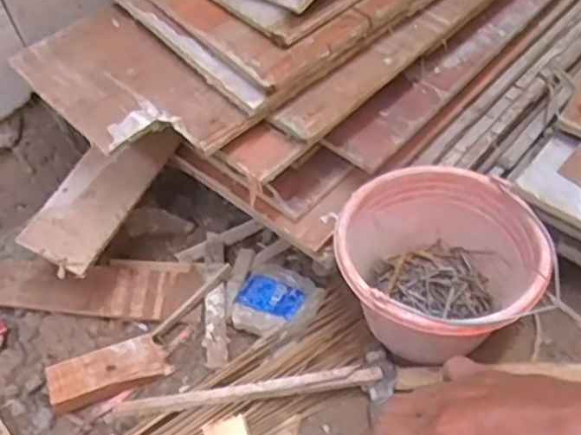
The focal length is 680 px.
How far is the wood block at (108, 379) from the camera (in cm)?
88.6
